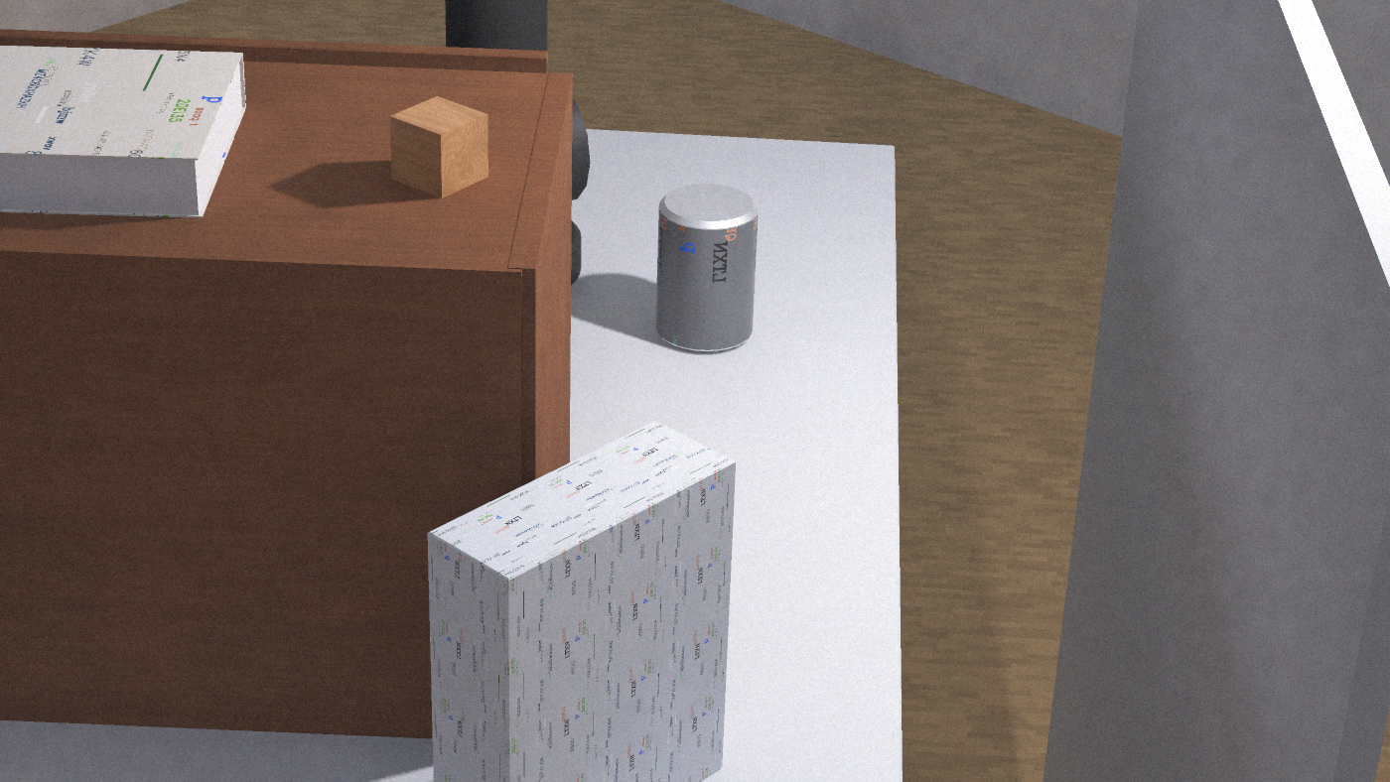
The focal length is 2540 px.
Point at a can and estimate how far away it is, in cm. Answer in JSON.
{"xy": [706, 267], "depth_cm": 187.0}
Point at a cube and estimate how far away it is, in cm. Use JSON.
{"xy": [439, 146], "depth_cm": 139.6}
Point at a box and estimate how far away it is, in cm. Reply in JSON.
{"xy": [587, 620], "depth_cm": 132.2}
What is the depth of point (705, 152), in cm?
223.4
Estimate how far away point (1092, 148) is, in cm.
450.0
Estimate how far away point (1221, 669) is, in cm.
158.6
